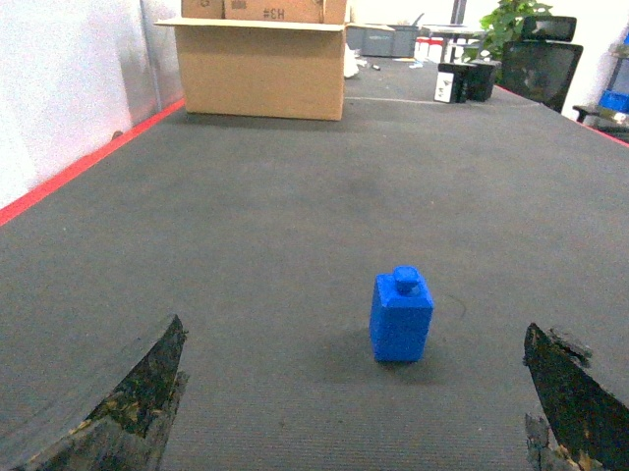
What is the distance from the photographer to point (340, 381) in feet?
1.157

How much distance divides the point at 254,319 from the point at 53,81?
0.660 metres

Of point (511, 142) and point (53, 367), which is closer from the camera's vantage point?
point (53, 367)

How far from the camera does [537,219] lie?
651mm

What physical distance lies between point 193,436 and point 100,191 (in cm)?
52.6

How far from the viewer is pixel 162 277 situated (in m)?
0.474

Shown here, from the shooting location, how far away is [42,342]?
37.9 centimetres

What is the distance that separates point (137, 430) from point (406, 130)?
111.3 centimetres

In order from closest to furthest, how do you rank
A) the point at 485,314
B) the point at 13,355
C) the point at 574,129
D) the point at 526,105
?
1. the point at 13,355
2. the point at 485,314
3. the point at 574,129
4. the point at 526,105

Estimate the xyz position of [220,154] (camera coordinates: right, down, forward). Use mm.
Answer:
(-225, -198, 863)

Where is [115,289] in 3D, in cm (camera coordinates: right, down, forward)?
(-23.7, 5.1, 45.1)

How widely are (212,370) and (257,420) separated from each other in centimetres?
6.8

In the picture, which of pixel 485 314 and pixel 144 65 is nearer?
pixel 485 314

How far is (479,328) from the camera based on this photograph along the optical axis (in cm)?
41.6

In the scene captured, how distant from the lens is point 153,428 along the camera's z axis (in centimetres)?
8.1

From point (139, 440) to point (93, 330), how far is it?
378mm

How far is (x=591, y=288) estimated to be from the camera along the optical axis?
486 mm

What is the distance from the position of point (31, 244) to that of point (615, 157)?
1.210m

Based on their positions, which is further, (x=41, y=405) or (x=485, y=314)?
(x=485, y=314)

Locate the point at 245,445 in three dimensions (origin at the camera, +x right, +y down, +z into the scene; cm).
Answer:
(-6.0, 15.3, 30.1)

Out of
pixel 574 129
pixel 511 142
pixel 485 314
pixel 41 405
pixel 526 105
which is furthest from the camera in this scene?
pixel 526 105

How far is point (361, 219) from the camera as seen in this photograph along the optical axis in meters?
0.624

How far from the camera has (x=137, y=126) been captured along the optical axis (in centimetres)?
103.0
